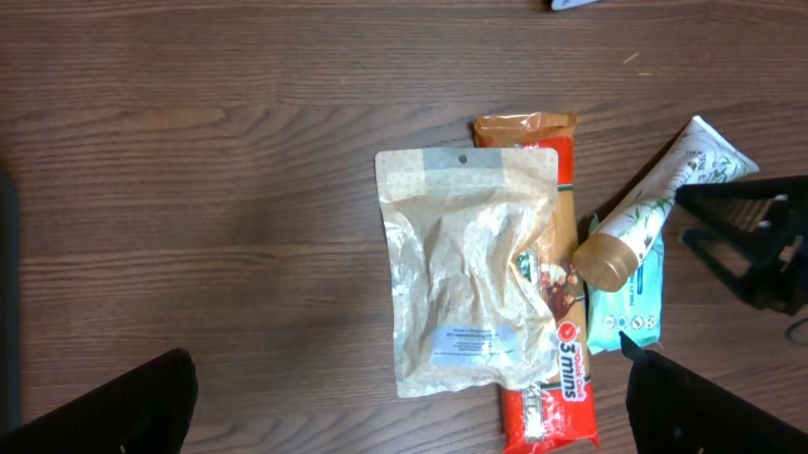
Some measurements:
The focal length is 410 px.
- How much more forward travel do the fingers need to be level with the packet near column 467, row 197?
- 0.260 meters
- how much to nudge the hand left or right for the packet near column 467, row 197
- 0.053 meters right
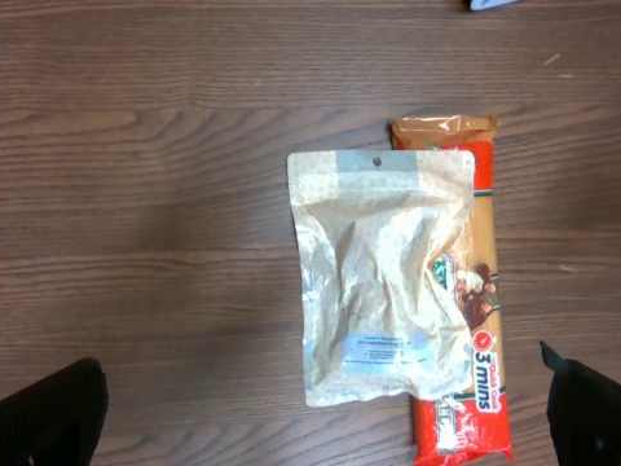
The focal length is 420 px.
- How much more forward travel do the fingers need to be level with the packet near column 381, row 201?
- 0.279 meters
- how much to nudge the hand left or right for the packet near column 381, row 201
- 0.052 meters right
